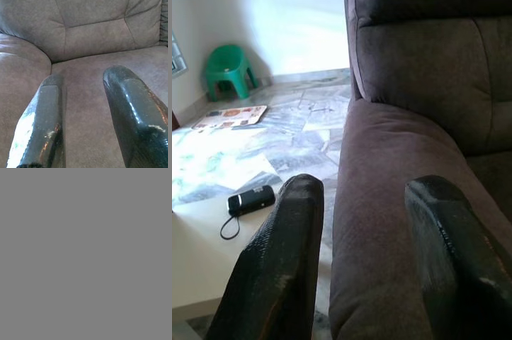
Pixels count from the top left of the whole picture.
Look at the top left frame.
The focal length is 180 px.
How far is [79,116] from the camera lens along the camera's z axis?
48.3cm

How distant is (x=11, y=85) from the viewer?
1.555 ft

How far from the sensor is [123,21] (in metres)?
0.701

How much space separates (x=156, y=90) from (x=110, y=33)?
0.962 feet

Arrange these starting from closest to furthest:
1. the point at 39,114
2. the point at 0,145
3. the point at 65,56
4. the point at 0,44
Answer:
the point at 39,114, the point at 0,145, the point at 0,44, the point at 65,56

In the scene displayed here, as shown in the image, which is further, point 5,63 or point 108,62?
point 108,62

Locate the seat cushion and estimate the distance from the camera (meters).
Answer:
(89, 92), 0.548 meters

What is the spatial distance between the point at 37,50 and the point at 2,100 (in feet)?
1.014

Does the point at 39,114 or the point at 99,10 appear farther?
the point at 99,10

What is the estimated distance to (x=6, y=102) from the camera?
1.390 ft

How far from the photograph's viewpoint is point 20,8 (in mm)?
640

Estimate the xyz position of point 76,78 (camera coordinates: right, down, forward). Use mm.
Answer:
(-27, -18, 614)

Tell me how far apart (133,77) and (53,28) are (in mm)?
643

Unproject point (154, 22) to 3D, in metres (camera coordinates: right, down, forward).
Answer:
(0.267, -0.238, 0.725)

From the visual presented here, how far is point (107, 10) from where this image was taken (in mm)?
675

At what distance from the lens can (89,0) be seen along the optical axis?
0.655 m

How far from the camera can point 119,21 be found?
0.698 m

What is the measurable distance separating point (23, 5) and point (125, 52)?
422 mm
